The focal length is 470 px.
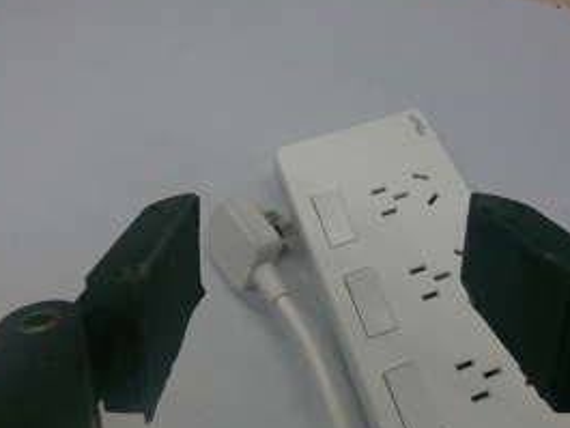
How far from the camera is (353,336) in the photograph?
0.200 m

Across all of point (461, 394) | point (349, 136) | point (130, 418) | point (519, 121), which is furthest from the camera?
point (519, 121)

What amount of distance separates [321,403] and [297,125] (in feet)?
0.516

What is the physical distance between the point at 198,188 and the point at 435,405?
0.163m

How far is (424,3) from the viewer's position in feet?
1.088

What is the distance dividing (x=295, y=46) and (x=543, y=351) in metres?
0.279

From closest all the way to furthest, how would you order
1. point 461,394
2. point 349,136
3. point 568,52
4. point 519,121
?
point 461,394 < point 349,136 < point 519,121 < point 568,52

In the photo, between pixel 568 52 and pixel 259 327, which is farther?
pixel 568 52

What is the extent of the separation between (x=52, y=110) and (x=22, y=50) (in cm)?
6.6

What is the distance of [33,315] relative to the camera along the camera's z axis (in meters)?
0.069

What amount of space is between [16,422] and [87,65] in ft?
1.012

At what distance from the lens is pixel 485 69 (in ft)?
0.986

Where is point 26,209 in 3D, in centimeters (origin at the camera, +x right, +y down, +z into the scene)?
(-14.5, -0.3, 26.3)

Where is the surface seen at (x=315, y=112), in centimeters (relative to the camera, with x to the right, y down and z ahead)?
(1.9, -6.3, 28.9)

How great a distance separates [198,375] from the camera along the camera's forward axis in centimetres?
21.9

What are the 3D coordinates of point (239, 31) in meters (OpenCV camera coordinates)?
(-0.032, -0.129, 0.325)

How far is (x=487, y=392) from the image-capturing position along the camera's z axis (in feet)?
0.620

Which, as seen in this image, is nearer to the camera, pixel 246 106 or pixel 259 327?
pixel 259 327

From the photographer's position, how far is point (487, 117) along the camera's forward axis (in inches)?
11.12

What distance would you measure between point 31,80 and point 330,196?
0.223m

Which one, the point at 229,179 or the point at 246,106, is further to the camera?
the point at 246,106

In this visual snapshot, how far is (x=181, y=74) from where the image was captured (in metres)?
0.308

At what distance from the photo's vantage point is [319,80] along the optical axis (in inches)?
11.87
